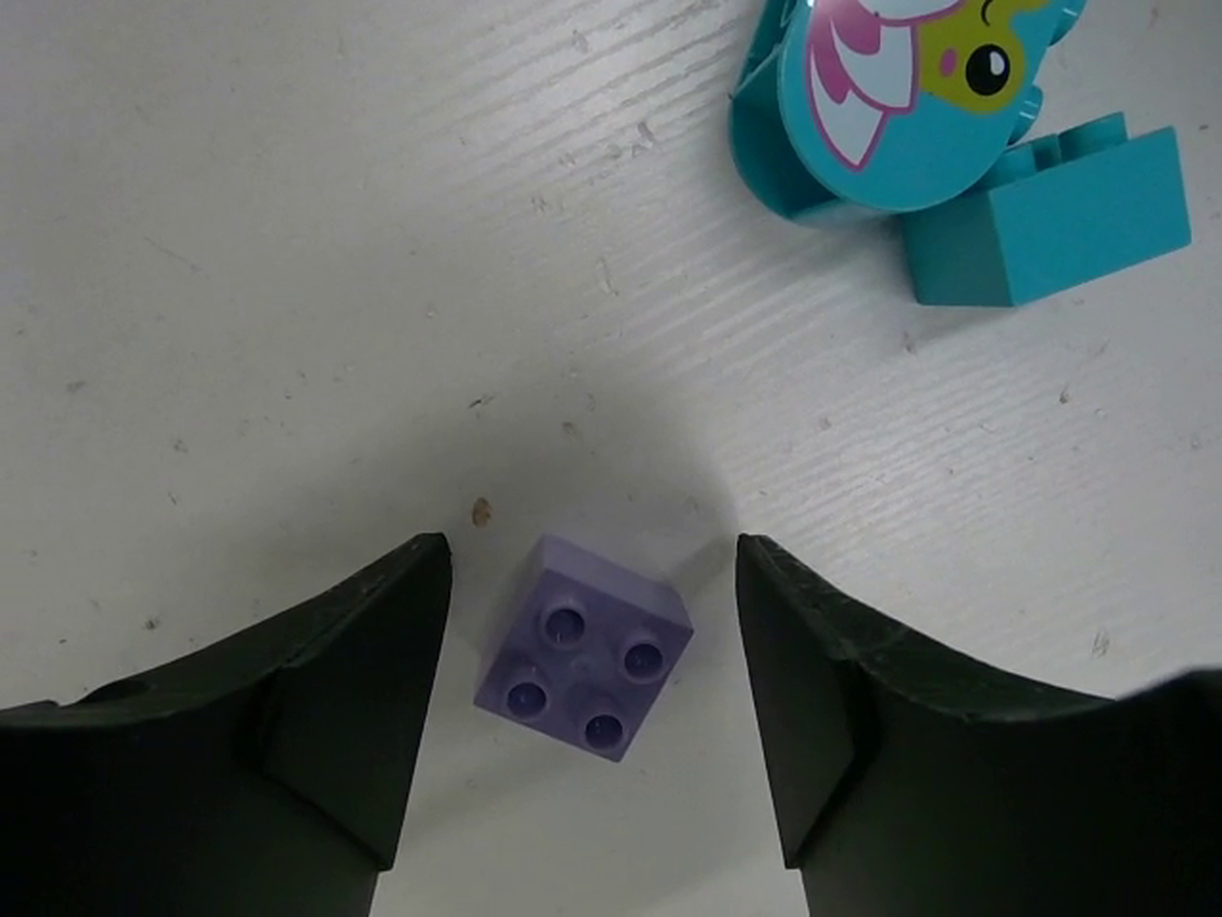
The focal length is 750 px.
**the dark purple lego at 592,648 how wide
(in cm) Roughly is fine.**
Approximately 3 centimeters

